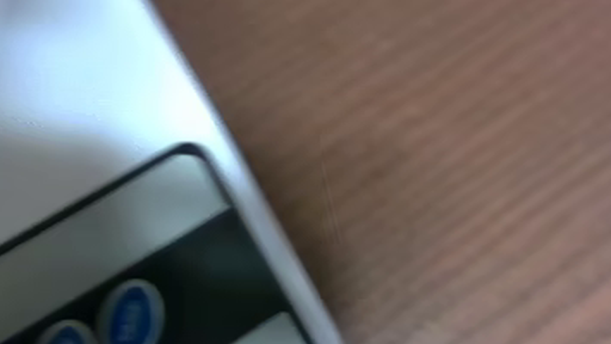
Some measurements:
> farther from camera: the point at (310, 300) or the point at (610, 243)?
the point at (610, 243)
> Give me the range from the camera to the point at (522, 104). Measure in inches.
roughly 6.1 in
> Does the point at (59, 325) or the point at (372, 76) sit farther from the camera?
the point at (372, 76)
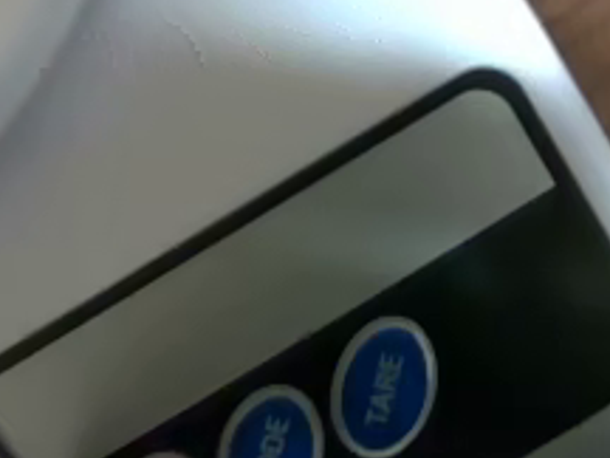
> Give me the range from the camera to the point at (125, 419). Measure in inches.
roughly 4.0 in
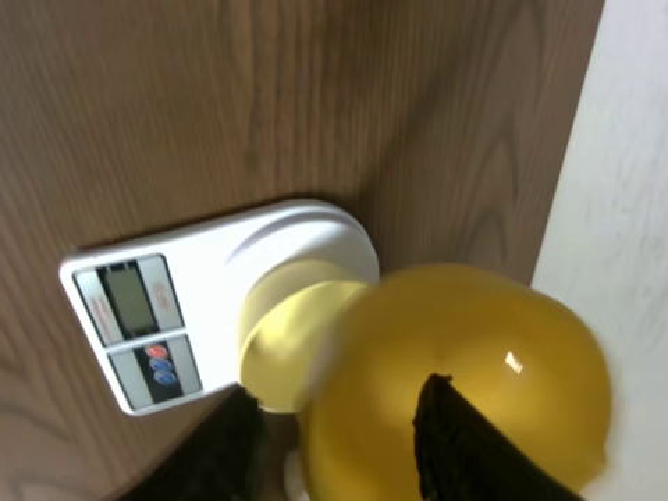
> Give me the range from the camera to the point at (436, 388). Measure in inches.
roughly 3.5 in
